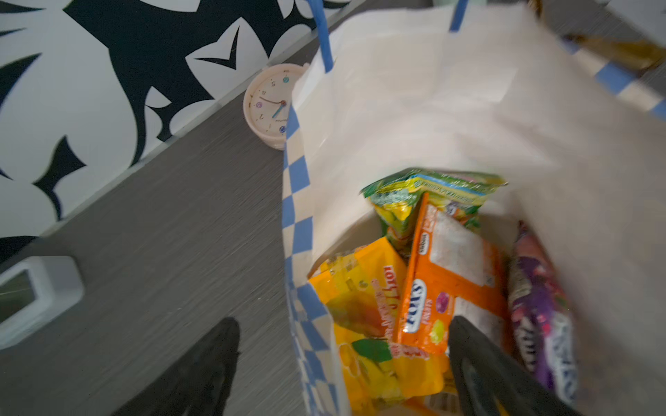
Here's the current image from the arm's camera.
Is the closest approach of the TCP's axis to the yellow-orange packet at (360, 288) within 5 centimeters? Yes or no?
no
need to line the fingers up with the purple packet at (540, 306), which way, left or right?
right
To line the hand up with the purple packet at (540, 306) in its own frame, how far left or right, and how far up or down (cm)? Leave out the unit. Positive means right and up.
[+15.5, -6.2]
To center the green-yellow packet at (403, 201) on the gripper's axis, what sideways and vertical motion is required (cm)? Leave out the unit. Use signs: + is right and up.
[+6.8, -2.4]
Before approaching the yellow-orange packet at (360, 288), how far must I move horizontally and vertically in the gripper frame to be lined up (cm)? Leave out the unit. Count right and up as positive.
[+2.3, -11.2]
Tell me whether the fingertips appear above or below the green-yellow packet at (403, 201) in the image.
below
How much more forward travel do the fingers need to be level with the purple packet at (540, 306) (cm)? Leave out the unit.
6.2
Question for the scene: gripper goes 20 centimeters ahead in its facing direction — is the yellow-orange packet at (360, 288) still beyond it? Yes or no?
no
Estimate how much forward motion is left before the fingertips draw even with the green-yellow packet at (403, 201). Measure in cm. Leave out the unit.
15.5
